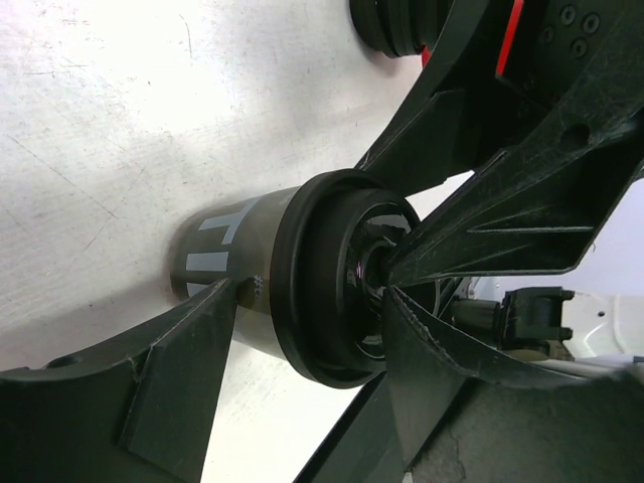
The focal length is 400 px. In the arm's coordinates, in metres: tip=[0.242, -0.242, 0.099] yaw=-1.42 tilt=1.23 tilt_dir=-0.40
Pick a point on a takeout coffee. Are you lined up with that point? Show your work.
Takeout coffee: at (237, 257)
Going straight down, the gripper lands at: (306, 291)
Offset right in the image: about -0.012 m
Offset up in the image: about 0.013 m
Image right, in the arm's axes = (cos(yaw), sin(yaw)) = (cos(-1.42), sin(-1.42)) = (0.150, -0.989)
Image up, in the arm's axes = (-sin(yaw), cos(yaw)) = (0.989, 0.150)
Move = offset right * image right + offset up * image up = -0.012 * (0.150, -0.989) + 0.013 * (0.989, 0.150) = (0.011, 0.014) m
Target = tip + move = (0.242, -0.242) + (0.011, 0.014) = (0.253, -0.228) m
Distance to move = sqrt(0.011^2 + 0.014^2) = 0.018 m
Lined up (within 0.02 m)? 0.018 < 0.02, so yes
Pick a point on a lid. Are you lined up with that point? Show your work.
Lid: at (337, 293)
Going straight down, the gripper lands at: (306, 291)
Offset right in the image: about -0.010 m (as if seen from straight overhead; perspective puts the point's pixel right of the landing spot)
Offset up in the image: about 0.002 m
Image right, in the arm's axes = (cos(yaw), sin(yaw)) = (cos(-1.42), sin(-1.42)) = (0.150, -0.989)
Image up, in the arm's axes = (-sin(yaw), cos(yaw)) = (0.989, 0.150)
Move = offset right * image right + offset up * image up = -0.010 * (0.150, -0.989) + 0.002 * (0.989, 0.150) = (0.000, 0.010) m
Target = tip + move = (0.242, -0.242) + (0.000, 0.010) = (0.242, -0.232) m
Distance to move = sqrt(0.000^2 + 0.010^2) = 0.010 m
Lined up (within 0.02 m)? 0.010 < 0.02, so yes
